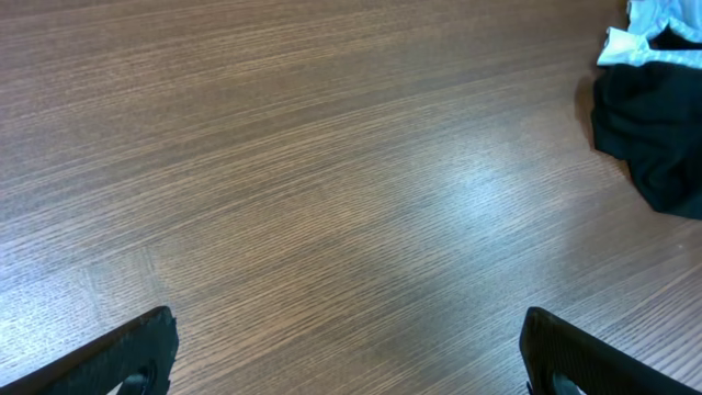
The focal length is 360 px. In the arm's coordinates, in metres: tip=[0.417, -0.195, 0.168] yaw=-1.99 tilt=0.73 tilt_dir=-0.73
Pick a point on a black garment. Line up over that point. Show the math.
Black garment: pixel (647, 113)
Spot straight below the gripper: (285, 298)
Gap right in the picture ≈ 0.346 m
Gap up in the picture ≈ 0.177 m
Picture right, in the arm's axes = (cos(yaw), sin(yaw)) = (cos(-1.99), sin(-1.99)) = (-0.407, -0.913)
Picture up, in the arm's axes = (-sin(yaw), cos(yaw)) = (0.913, -0.407)
Move = gap right × picture right + gap up × picture up = 0.346 × (-0.407, -0.913) + 0.177 × (0.913, -0.407) = (0.021, -0.388) m
Target = tip + move = (0.417, -0.195) + (0.021, -0.388) = (0.438, -0.583) m
Length of the move = √(0.021² + (-0.388)²) = 0.389 m
Lined up before moving (within 0.02 m)? 0.389 ≥ 0.02, so no
